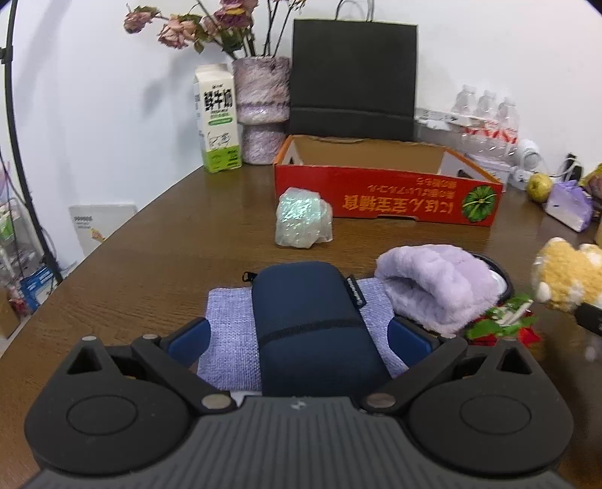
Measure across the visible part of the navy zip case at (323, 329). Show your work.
Real size ≈ 6.8 cm
Opposite edges: (256, 337), (365, 325)
Size in pixels = √((365 - 256)² + (337 - 325)²) = 110 px
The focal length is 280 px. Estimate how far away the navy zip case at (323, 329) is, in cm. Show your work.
Depth = focal length · real size / size in pixels = 280 · 6.8 / 110 = 17.3 cm
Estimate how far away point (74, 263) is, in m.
1.046
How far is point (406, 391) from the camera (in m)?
0.062
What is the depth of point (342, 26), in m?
0.415
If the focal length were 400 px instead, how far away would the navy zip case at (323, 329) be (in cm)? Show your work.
Depth = focal length · real size / size in pixels = 400 · 6.8 / 110 = 24.7 cm
